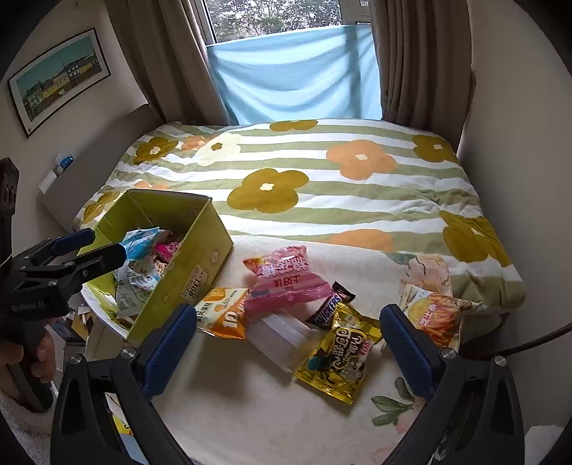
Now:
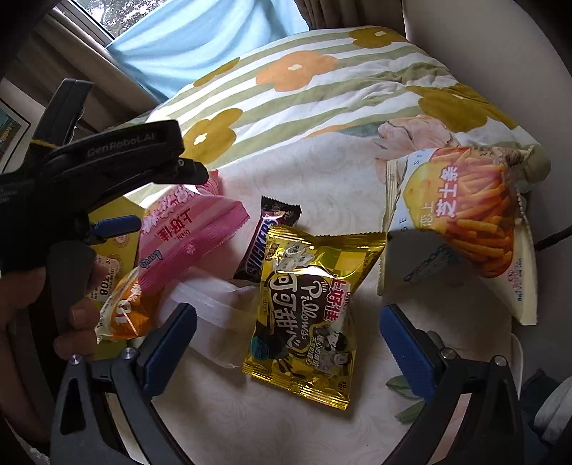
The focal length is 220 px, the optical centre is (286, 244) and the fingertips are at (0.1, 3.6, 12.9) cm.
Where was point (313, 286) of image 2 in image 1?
[357, 338]
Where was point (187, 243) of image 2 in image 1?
[289, 294]
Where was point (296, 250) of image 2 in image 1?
[350, 319]
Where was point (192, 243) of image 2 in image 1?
[293, 295]
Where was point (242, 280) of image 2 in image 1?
[312, 324]
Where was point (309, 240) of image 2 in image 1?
[357, 316]
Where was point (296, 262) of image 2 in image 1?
[350, 325]
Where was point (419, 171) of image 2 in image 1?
[419, 301]
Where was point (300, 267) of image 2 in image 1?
[352, 328]
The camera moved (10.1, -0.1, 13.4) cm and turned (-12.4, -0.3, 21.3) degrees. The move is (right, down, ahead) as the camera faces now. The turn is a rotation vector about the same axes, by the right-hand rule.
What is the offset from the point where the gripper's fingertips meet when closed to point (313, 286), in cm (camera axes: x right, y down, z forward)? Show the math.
Match in image 1: (357, 338)
Lens distortion: too large to triangulate
Estimated depth ≈ 12.6 cm
Right of the camera = (x - centre x) * depth / focal length = (313 - 286) * 12.6 / 220 = 1.5 cm
Down from the camera = (y - centre y) * depth / focal length = (286 - 244) * 12.6 / 220 = 2.4 cm
Offset = (right, down, depth) - fingertips = (1.5, 2.4, 12.6) - (0.1, 3.6, 12.9) = (1.4, -1.2, -0.3) cm
Between the fingers? maybe
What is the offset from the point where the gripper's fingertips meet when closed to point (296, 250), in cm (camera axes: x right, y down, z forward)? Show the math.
Match in image 1: (350, 319)
Lens distortion: too large to triangulate
Estimated depth ≈ 14.8 cm
Right of the camera = (x - centre x) * depth / focal length = (296 - 286) * 14.8 / 220 = 0.7 cm
Down from the camera = (y - centre y) * depth / focal length = (250 - 244) * 14.8 / 220 = 0.4 cm
Offset = (right, down, depth) - fingertips = (0.7, 0.4, 14.8) - (0.1, 3.6, 12.9) = (0.6, -3.2, 1.9) cm
Between the fingers? no
